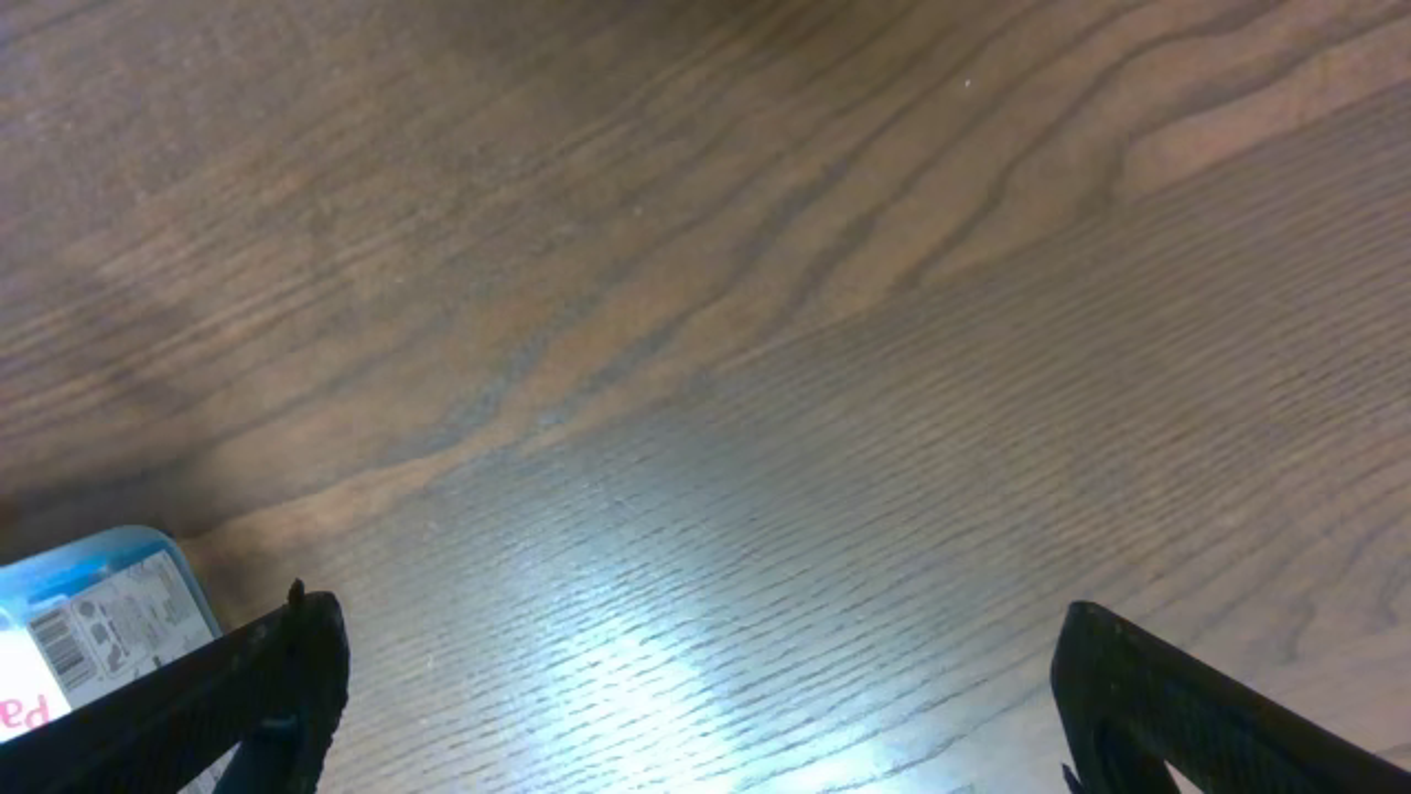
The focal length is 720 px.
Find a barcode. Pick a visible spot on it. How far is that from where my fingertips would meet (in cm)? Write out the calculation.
Where the fingertips would meet: pixel (697, 657), depth ≈ 9.5 cm
Barcode: pixel (51, 629), depth ≈ 20.7 cm
Forward = object depth − fingertip depth = 20.7 − 9.5 = 11.2 cm
Right of the fingertips ≈ -18.8 cm
Down from the fingertips ≈ 3.4 cm
Straight-line distance = √(forward² + right² + down²) = √(11.2² + (-18.8)² + 3.4²) = 22.1 cm
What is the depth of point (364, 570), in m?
0.261
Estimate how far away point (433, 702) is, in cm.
26.8
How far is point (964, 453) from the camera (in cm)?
25.1
